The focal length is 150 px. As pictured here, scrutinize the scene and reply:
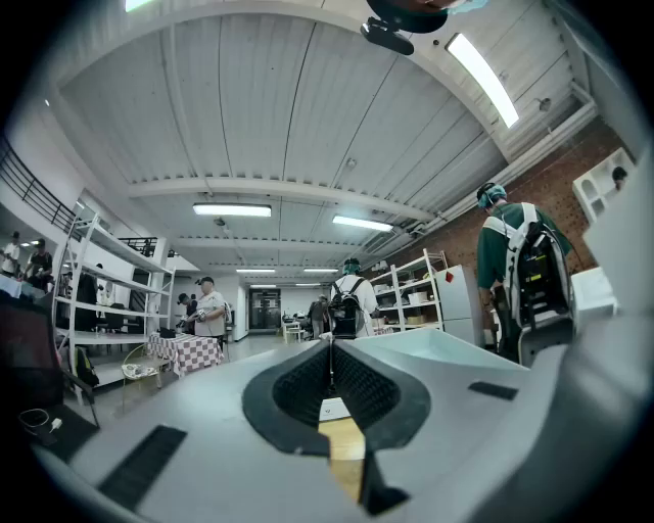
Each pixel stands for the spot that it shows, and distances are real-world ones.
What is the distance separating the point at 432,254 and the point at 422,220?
816 millimetres

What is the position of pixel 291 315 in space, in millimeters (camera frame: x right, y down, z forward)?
(-1334, 1934, 5299)

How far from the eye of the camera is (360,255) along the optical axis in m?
5.06

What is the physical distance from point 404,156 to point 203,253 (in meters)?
5.52

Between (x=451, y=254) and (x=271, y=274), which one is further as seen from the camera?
(x=271, y=274)

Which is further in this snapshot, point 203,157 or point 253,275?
point 253,275

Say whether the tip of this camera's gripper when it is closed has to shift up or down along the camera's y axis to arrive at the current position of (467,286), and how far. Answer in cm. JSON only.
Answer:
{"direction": "down", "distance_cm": 34.9}

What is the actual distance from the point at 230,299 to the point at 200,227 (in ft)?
10.90

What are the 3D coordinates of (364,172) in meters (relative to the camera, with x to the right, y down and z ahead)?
(0.531, -1.343, 2.087)

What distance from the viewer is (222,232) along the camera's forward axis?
319.1 centimetres

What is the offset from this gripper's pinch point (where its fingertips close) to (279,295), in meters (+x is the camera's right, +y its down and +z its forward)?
(-1.921, 1.275, 5.639)

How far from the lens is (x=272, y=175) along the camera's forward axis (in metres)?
1.99

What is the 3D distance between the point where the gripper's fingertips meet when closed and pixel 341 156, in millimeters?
2265

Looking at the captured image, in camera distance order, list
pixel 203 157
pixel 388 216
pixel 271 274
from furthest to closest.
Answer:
pixel 271 274 → pixel 388 216 → pixel 203 157

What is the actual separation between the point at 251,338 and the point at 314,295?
2.92 meters

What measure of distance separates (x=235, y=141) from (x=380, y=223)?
100.65 inches

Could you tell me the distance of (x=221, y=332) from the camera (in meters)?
1.91

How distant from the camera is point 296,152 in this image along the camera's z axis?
1711mm

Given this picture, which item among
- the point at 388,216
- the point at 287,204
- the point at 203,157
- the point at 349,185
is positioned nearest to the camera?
the point at 203,157

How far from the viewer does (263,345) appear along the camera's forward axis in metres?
4.32

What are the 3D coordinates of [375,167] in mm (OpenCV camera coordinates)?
(684, -1389, 1999)

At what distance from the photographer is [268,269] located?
15.726ft

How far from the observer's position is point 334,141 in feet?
5.28

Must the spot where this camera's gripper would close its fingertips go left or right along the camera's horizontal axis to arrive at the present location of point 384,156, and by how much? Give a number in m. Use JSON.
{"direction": "right", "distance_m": 0.768}

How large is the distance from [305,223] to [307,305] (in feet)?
11.16

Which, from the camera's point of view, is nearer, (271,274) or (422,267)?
(422,267)

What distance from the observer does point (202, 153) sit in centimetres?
140.7
